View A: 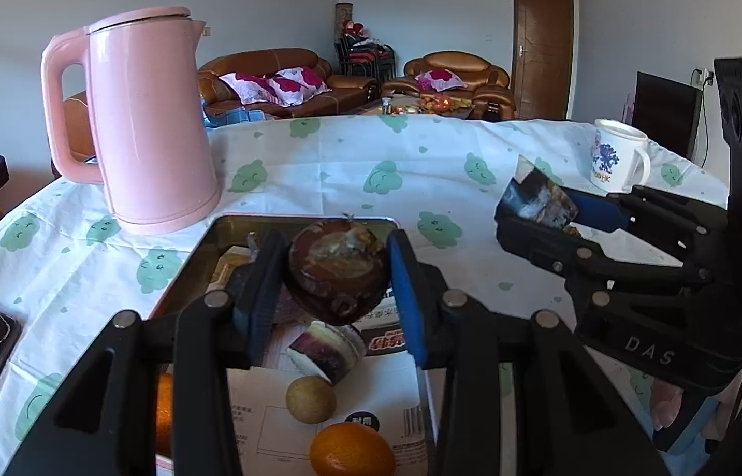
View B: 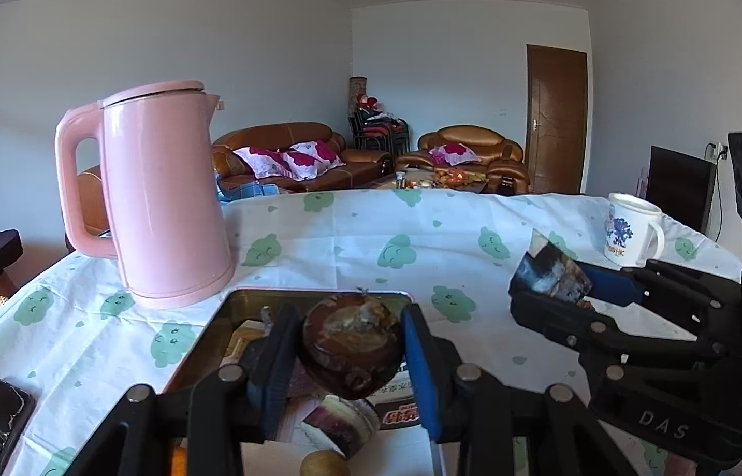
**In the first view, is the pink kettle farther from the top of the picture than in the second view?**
No.

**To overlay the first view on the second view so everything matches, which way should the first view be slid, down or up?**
Down.

